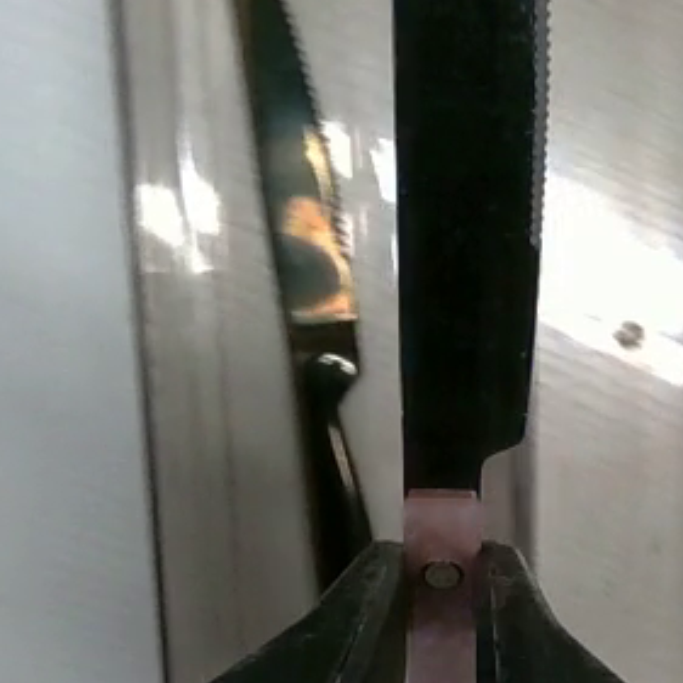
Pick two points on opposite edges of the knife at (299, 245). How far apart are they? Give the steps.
Real span ~ 1.9 cm
Endpoints: (270, 250), (343, 240)
Apparent span = sqrt((343 - 270)**2 + (250 - 240)**2) = 74 px
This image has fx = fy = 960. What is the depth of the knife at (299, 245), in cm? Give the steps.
Depth = focal length * real span / apparent span = 960 * 1.9 / 74 = 24.6 cm
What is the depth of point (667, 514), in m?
0.27
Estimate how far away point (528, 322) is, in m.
0.12
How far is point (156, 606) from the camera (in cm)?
25.8
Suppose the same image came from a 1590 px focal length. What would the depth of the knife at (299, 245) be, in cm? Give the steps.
Depth = focal length * real span / apparent span = 1590 * 1.9 / 74 = 40.8 cm
